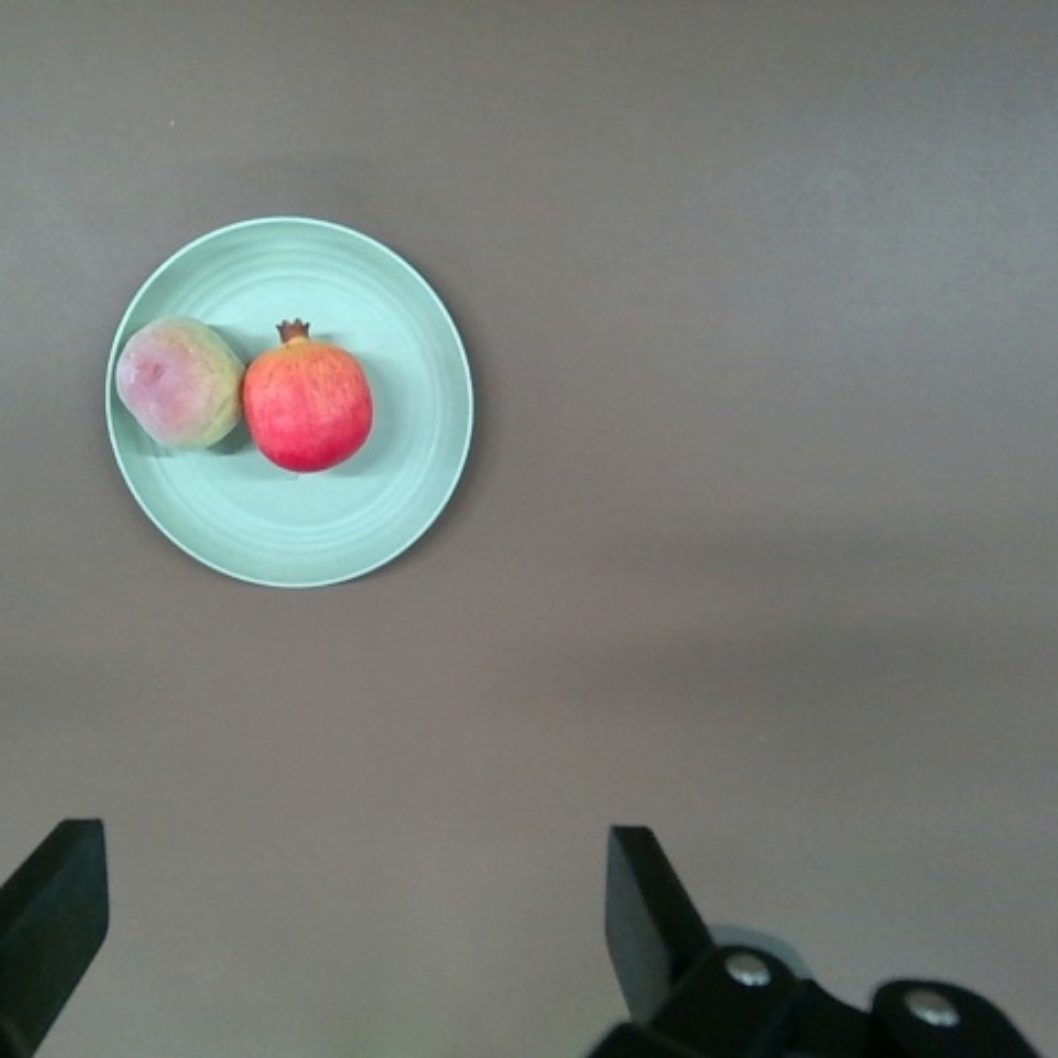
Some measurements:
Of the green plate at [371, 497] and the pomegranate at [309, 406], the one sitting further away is the green plate.
